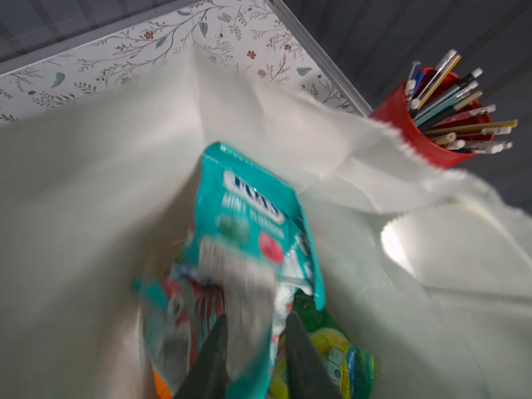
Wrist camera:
teleop check: sideways distance from claw to the red pencil cup at 390,112? In cm, please. Reply in plain English. Answer: My estimate is 14.8 cm right.
Along the line the hand is pointing, how far ahead of the fingertips does the red pencil cup at 390,112 lie? In cm, please. Reply in plain English. Answer: Roughly 19.2 cm.
Please report the up or down distance, in the wrist camera image, between the gripper's pointing line and the red pencil cup at 390,112. In cm, please. Reply in plain English. Answer: Move 5.8 cm up.
